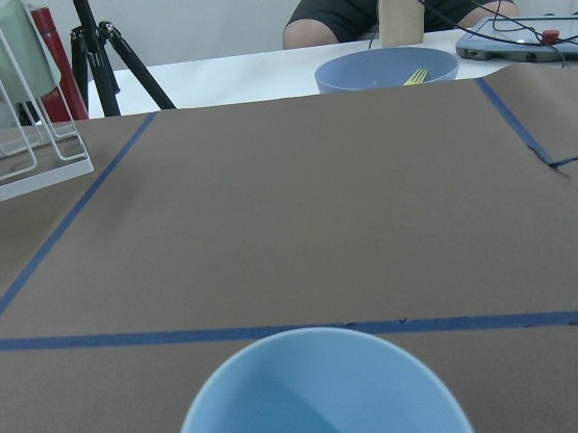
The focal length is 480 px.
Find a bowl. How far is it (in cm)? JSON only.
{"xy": [378, 68], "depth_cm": 74.3}
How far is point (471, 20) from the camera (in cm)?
116.7
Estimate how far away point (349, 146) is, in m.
0.468
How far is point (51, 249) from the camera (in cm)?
38.5
